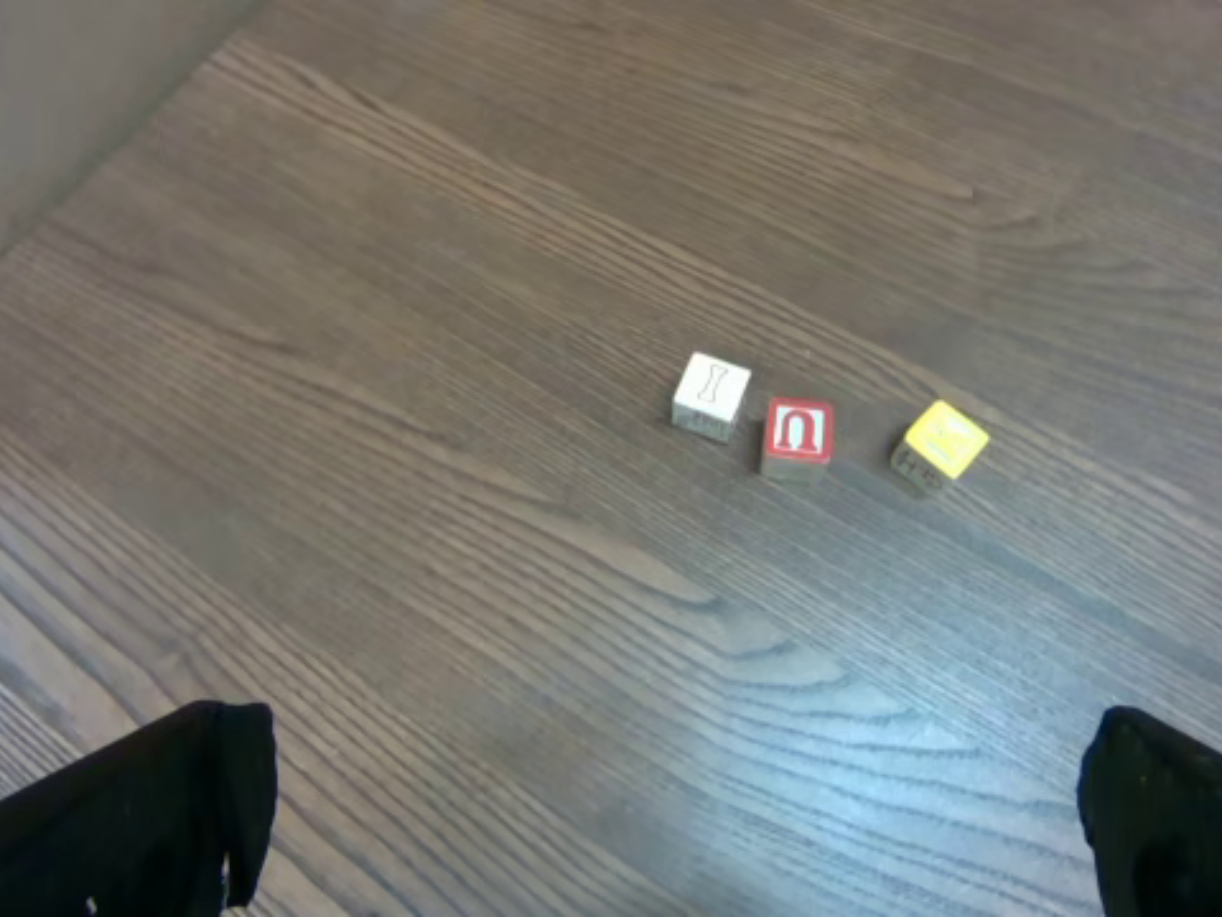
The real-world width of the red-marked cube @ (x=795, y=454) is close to 3 cm.
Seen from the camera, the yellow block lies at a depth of 39 cm.
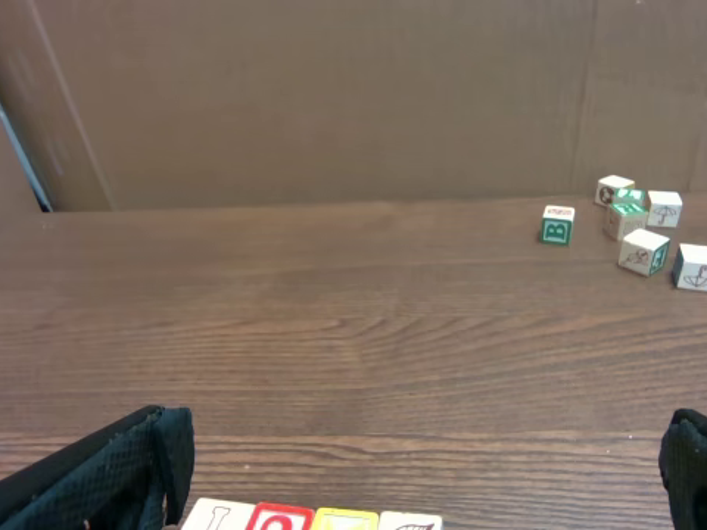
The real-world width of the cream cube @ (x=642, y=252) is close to 4 cm.
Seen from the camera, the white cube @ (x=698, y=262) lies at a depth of 40 cm.
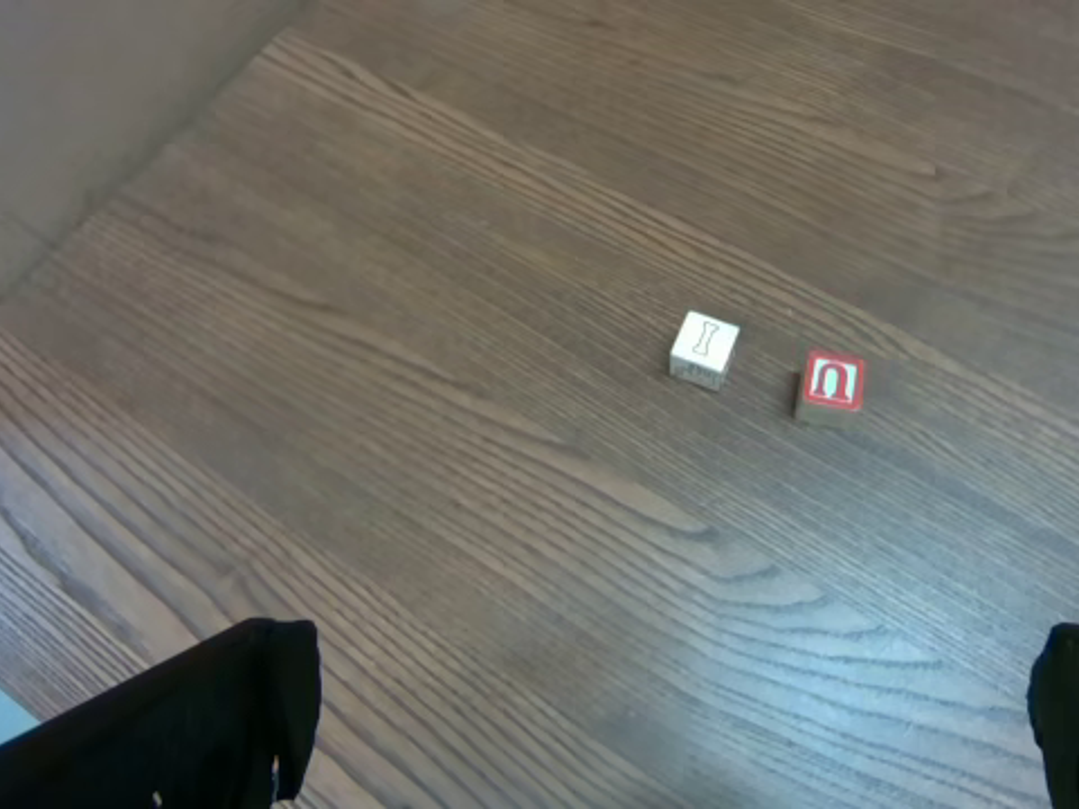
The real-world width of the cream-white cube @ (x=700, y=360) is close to 3 cm.
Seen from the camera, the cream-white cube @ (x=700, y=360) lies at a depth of 40 cm.
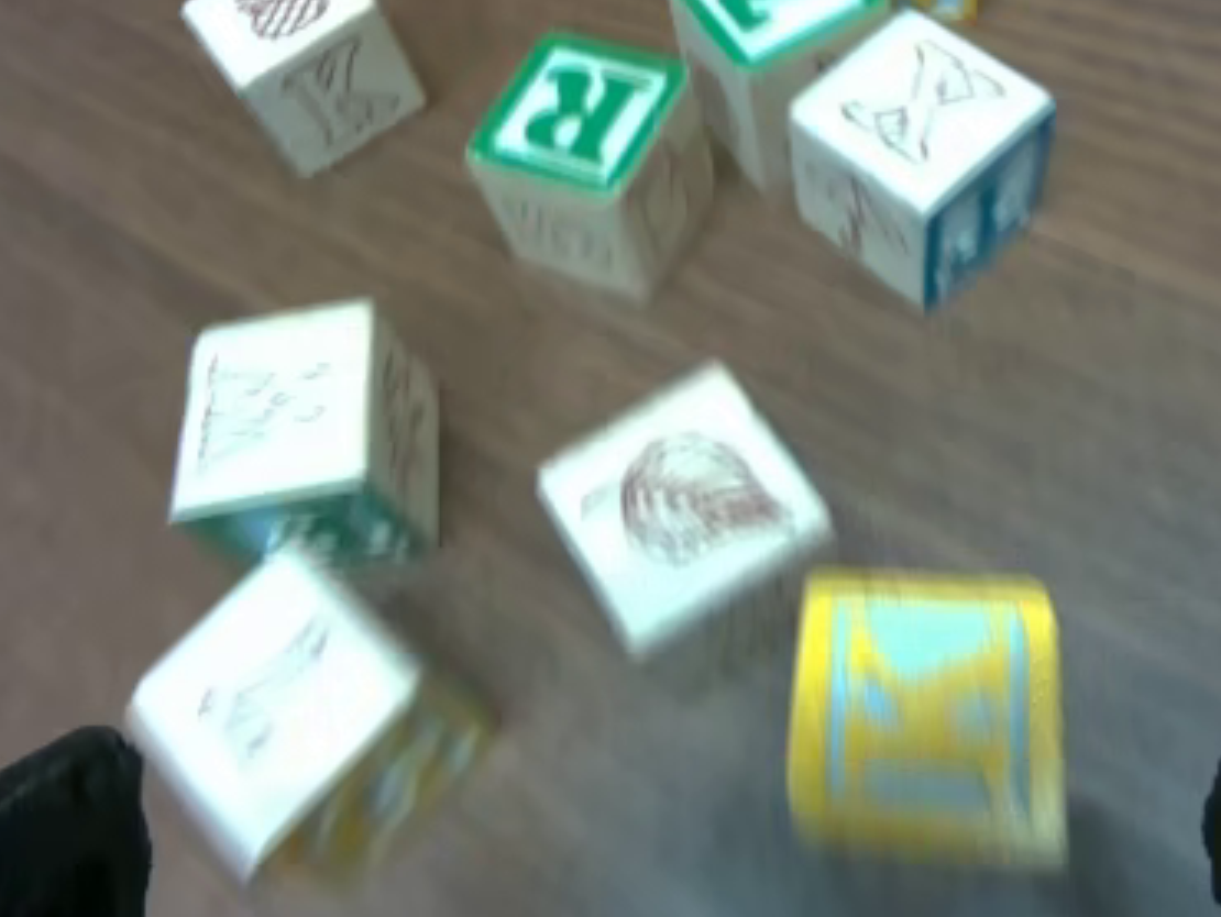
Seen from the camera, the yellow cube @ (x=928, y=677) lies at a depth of 12 cm.
